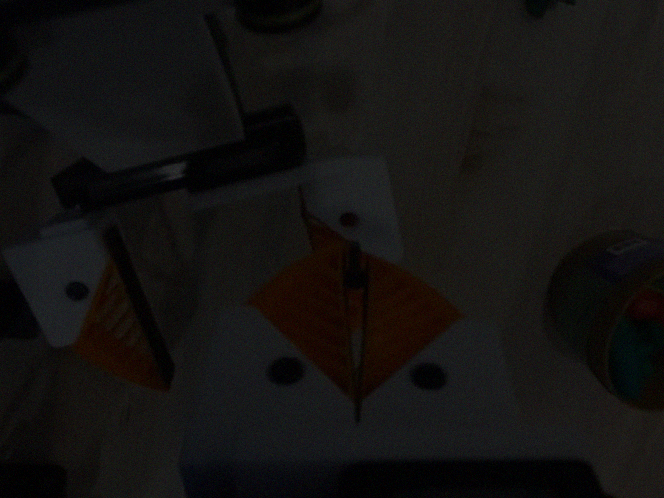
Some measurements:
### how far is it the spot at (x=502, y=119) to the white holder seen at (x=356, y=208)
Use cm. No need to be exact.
About 25 cm.

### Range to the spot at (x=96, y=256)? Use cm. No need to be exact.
About 23 cm.

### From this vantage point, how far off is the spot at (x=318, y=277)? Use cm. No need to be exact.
About 18 cm.

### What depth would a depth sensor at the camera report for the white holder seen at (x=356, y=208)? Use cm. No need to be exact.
About 23 cm.

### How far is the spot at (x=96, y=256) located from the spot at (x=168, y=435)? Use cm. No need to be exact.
About 29 cm.

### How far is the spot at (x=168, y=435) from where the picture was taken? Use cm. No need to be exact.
About 46 cm.

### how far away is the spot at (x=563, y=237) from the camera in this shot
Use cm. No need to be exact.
About 47 cm.

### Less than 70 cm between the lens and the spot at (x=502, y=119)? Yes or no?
Yes.

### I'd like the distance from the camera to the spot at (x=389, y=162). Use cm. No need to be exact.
About 42 cm.

